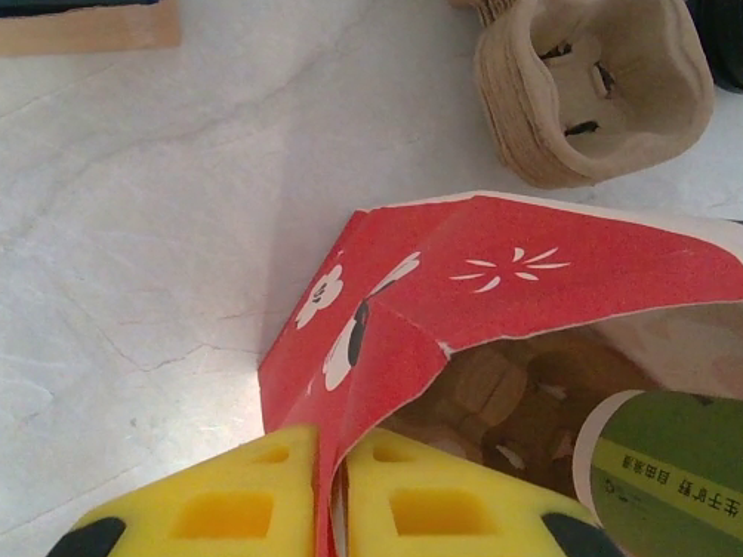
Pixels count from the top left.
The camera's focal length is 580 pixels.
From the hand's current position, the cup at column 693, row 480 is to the right.
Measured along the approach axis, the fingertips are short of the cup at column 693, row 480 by six centimetres.
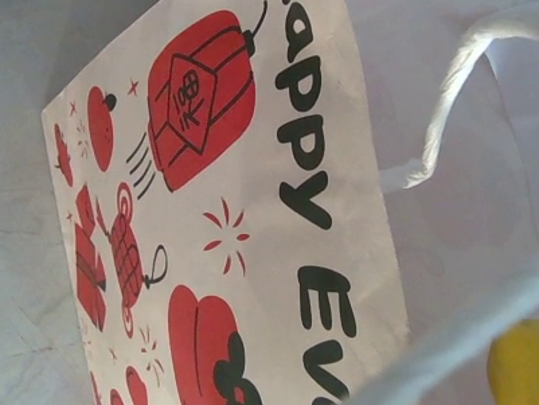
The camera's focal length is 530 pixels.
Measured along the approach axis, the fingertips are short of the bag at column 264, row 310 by three centimetres.
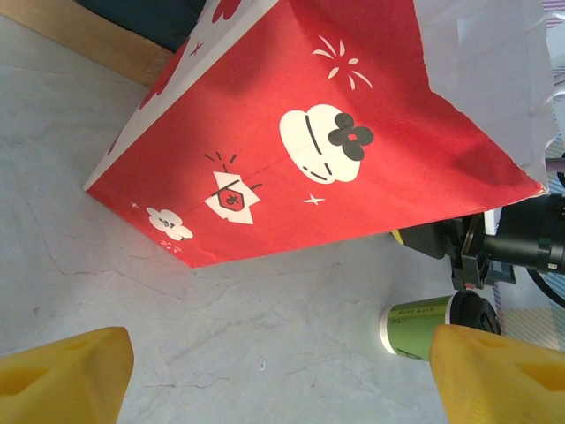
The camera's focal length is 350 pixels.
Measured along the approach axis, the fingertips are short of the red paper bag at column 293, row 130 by seven centimetres.
